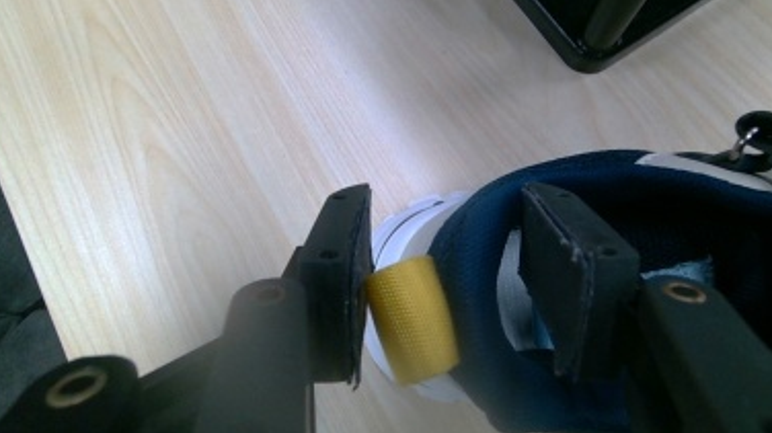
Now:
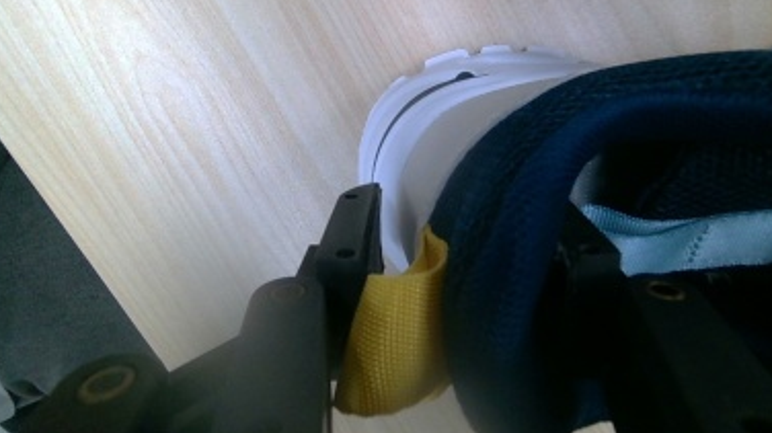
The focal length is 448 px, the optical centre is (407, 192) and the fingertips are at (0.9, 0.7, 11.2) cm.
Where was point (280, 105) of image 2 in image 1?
[293, 245]
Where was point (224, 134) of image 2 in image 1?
[243, 271]
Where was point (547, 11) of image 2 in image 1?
[494, 167]
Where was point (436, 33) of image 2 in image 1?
[415, 186]
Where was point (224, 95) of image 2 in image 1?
[248, 240]
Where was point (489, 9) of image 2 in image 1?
[452, 168]
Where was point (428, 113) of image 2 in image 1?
[415, 225]
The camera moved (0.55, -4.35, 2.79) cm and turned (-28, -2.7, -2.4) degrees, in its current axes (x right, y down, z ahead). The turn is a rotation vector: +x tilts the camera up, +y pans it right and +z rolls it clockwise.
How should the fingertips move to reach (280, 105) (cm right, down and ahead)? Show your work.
Same point in image 1: (293, 245)
Lens distortion: small
Without the rotation = (293, 245) rotated by (28, 2.7, 2.4) degrees = (311, 14)
Shift in y = 14 - 105 = -91 px
Pixels from centre = 14 - 192 = -178 px
Depth = (focal length * move down - pixels from centre * move ahead) / shift = (448 * (-4.35) - (-178) * 2.79) / (-91) = (-1948.8 - (-496.62)) / (-91) = -1452.18 / (-91) = 16.0 cm
Right of the camera = (x - centre x) * depth / focal length = (280 - 407) * 16.0 / 448 = -4.5 cm
Down from the camera = (y - centre y) * depth / focal length = (105 - 192) * 16.0 / 448 = -3.1 cm
From the fingertips = (right, down, depth) - fingertips = (-4.5, -3.1, 16.0) - (0.9, 0.7, 11.2) = (-5.4, -3.8, 4.8) cm
Is that point where the fingertips would close? no
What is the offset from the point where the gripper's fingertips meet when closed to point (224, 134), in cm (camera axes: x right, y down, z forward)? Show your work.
Same point in image 1: (243, 271)
Lens distortion: small
Without the rotation = (243, 271) rotated by (28, 2.7, 2.4) degrees = (263, 40)
Shift in y = 40 - 134 = -94 px
Pixels from centre = 40 - 192 = -152 px
Depth = (focal length * move down - pixels from centre * move ahead) / shift = (448 * (-4.35) - (-152) * 2.79) / (-94) = (-1948.8 - (-424.08)) / (-94) = -1524.72 / (-94) = 16.2 cm
Right of the camera = (x - centre x) * depth / focal length = (224 - 407) * 16.2 / 448 = -6.6 cm
Down from the camera = (y - centre y) * depth / focal length = (134 - 192) * 16.2 / 448 = -2.1 cm
From the fingertips = (right, down, depth) - fingertips = (-6.6, -2.1, 16.2) - (0.9, 0.7, 11.2) = (-7.5, -2.8, 5.0) cm
Is that point where the fingertips would close? no
